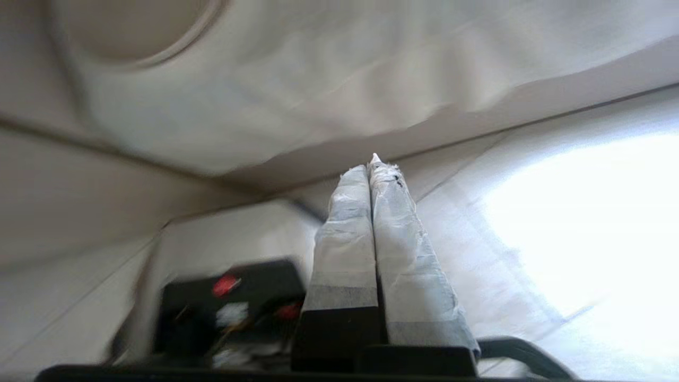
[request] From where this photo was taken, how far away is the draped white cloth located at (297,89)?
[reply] That's 32.4 cm.
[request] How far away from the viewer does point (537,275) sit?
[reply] It's 66.7 cm away.
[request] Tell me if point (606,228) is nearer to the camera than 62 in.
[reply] yep
